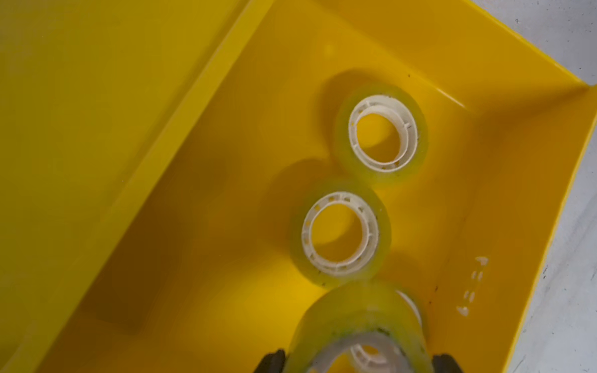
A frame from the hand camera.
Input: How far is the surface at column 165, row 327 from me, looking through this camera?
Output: Around 163 mm.
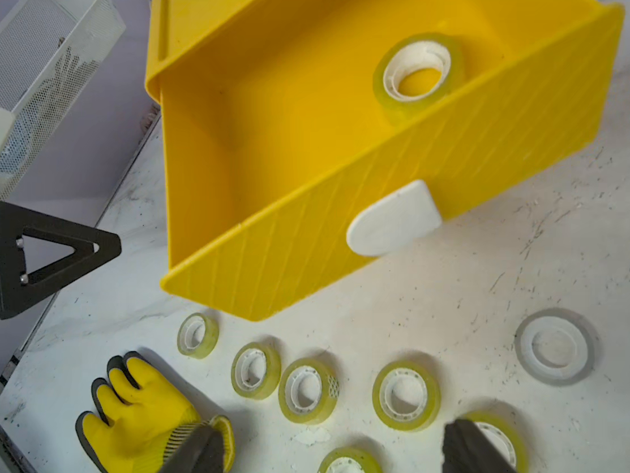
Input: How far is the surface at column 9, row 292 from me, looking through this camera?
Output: Around 237 mm.
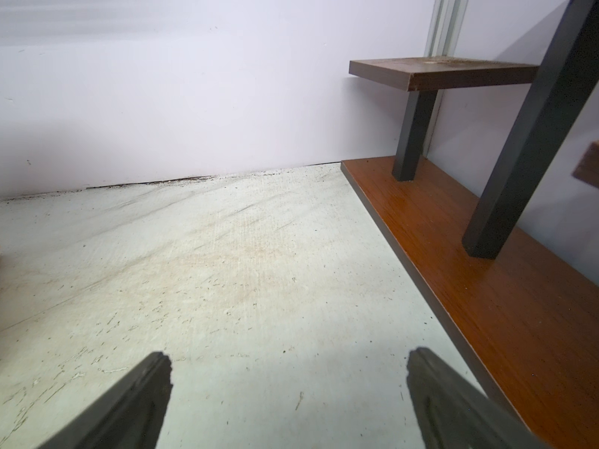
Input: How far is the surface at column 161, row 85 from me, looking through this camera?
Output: Around 357 mm.
